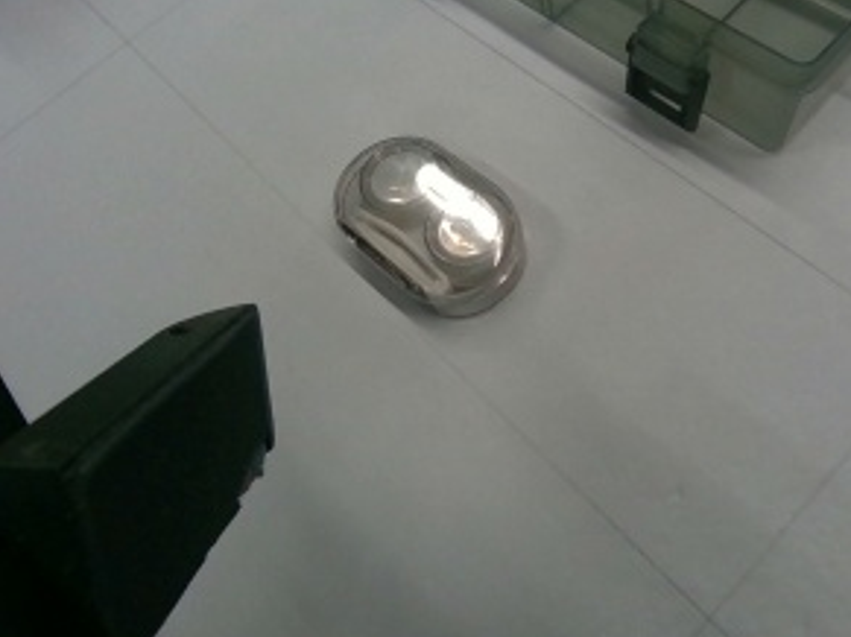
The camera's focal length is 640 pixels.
Question: distance camera the case at (x=431, y=223)
A. 13.0cm
B. 27.3cm
C. 18.9cm
D. 39.7cm
Answer: C

Question: How wide is the case at (x=431, y=223), so I know how far to open the claw?
A. 2.7cm
B. 1.7cm
C. 1.2cm
D. 4.0cm
Answer: D

Question: Actual length of the case at (x=431, y=223), please.
A. 3.1cm
B. 6.5cm
Answer: B

